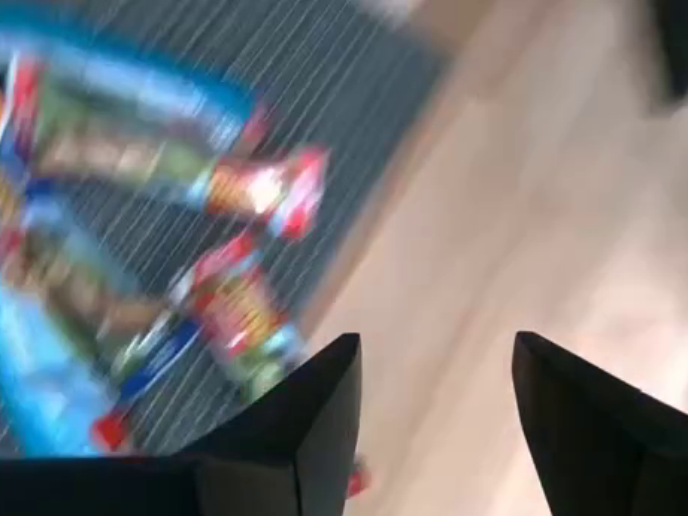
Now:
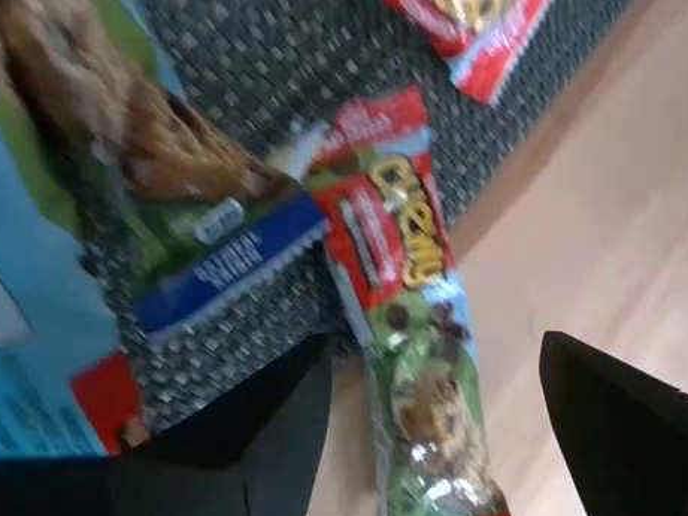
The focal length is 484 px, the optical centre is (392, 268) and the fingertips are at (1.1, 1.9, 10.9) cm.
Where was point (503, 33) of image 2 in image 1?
[304, 189]
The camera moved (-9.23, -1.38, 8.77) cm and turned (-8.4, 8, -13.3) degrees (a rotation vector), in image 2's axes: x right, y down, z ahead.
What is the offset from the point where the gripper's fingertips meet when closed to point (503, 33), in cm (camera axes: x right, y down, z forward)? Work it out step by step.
Same point in image 1: (304, 189)
Lens distortion: small
With the camera's turn undone = (304, 189) rotated by (8.4, -8, 13.3) degrees = (258, 82)
Parallax in x = 258 - 503 = -245 px
Pixels from centre = 258 - 392 = -134 px
Depth = (focal length * move right - pixels from centre * move ahead) / parallax = (484 * (-9.23) - (-134) * 8.77) / (-245) = (-4467.32 - (-1175.18)) / (-245) = -3292.14 / (-245) = 13.4 cm
Right of the camera = (x - centre x) * depth / focal length = (503 - 392) * 13.4 / 484 = 3.1 cm
Down from the camera = (y - centre y) * depth / focal length = (33 - 268) * 13.4 / 484 = -6.5 cm
From the fingertips = (right, down, depth) - fingertips = (3.1, -6.5, 13.4) - (1.1, 1.9, 10.9) = (2.0, -8.4, 2.5) cm
Would the fingertips close on that exact spot? no
